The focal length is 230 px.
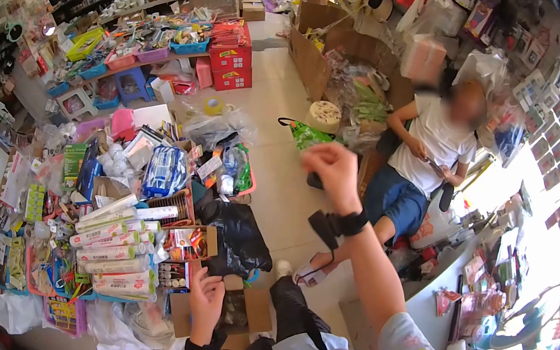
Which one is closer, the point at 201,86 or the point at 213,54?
the point at 213,54

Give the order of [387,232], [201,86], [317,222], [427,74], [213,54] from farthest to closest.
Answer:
[201,86] > [213,54] > [427,74] > [387,232] > [317,222]

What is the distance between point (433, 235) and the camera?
127.8 centimetres

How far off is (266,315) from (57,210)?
1305 millimetres

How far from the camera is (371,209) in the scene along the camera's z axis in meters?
1.103

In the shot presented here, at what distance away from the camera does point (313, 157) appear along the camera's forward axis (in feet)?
1.225

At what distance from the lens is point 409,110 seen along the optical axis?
3.722ft

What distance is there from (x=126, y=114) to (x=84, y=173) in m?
0.604

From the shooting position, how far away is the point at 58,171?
2.564 feet

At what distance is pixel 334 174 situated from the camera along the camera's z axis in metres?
0.347

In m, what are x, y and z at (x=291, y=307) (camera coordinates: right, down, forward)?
(0.052, 0.491, 0.736)

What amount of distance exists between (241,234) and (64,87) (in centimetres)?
235.9

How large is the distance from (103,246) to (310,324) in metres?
0.780

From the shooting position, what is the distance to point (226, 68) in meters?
1.857

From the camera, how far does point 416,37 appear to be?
2.999 feet

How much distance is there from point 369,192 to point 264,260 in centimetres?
67.7

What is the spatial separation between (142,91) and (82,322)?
7.049ft

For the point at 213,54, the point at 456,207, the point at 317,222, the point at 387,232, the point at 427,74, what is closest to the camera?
the point at 317,222

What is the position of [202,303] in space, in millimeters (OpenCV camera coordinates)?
(-143, 244, 358)

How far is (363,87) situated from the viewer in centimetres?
170.9

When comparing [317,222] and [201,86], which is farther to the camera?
[201,86]

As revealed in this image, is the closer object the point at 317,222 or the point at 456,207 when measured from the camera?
the point at 317,222

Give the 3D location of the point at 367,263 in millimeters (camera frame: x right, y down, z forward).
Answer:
(143, 141, 323)
